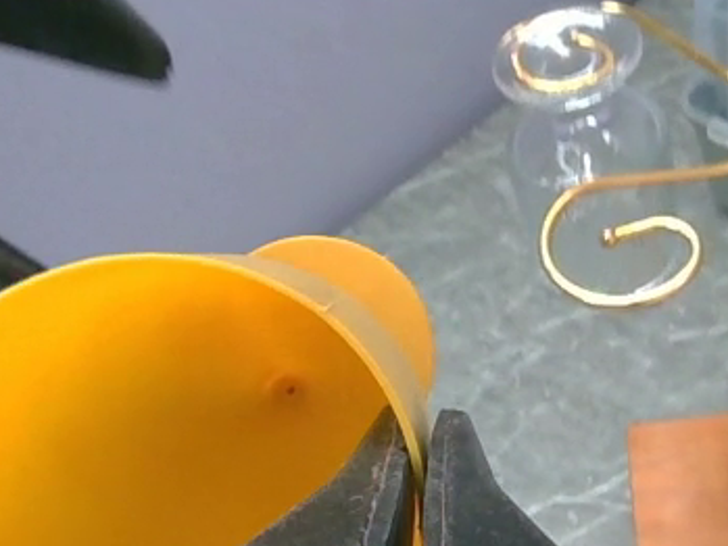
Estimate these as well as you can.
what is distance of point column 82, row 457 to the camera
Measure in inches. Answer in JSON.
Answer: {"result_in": 6.2}
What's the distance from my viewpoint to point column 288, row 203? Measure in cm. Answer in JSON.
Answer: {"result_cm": 82.9}
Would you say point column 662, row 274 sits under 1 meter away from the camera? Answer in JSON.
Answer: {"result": true}
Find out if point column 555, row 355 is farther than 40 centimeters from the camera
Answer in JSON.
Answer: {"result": true}
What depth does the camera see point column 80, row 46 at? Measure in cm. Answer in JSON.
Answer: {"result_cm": 28.3}
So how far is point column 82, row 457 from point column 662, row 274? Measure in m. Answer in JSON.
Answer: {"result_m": 0.596}
